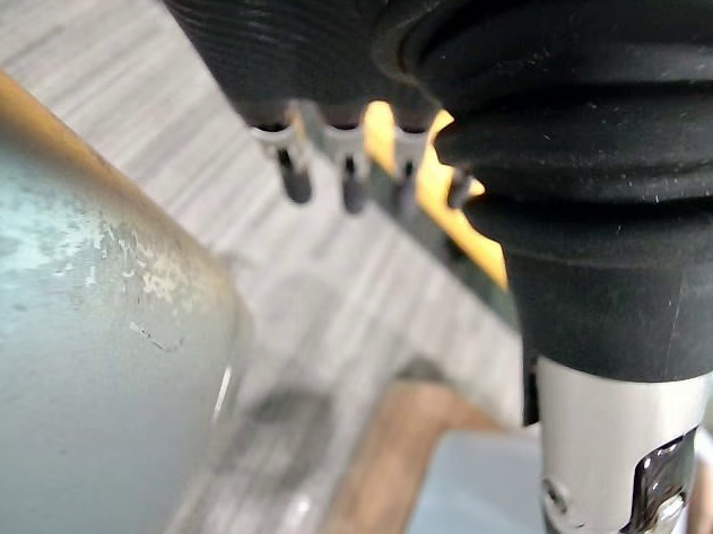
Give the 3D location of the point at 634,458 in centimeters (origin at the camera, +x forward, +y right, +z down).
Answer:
(6.0, 5.0, 3.5)

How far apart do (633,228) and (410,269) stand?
716 mm

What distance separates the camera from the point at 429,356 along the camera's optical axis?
74.3 centimetres

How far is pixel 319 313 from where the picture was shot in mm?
626

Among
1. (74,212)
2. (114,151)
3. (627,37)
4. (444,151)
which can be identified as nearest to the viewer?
(627,37)

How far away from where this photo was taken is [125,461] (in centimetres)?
10.5

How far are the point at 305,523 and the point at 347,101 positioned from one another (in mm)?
651

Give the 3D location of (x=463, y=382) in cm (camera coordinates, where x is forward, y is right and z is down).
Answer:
(78.1, 24.9, 26.8)

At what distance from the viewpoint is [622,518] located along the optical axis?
0.281ft

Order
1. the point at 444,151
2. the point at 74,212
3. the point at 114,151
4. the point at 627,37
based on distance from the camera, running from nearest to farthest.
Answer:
the point at 627,37 < the point at 444,151 < the point at 74,212 < the point at 114,151

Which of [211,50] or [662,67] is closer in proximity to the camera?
[662,67]

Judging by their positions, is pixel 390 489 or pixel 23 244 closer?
pixel 23 244

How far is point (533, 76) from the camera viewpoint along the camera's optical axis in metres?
0.05

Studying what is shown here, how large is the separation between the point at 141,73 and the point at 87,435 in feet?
2.05

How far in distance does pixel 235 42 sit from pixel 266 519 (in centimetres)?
63.4

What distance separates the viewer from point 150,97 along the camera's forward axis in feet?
1.80

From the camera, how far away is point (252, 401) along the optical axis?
0.54m

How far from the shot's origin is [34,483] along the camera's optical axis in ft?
0.28

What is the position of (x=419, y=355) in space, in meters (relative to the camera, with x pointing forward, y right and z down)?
(0.728, 0.137, 0.190)

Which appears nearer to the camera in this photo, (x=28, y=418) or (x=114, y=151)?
(x=28, y=418)

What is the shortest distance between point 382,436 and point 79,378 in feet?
1.92

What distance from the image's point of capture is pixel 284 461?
1.800 ft

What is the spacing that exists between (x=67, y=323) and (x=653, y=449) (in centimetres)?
13.2
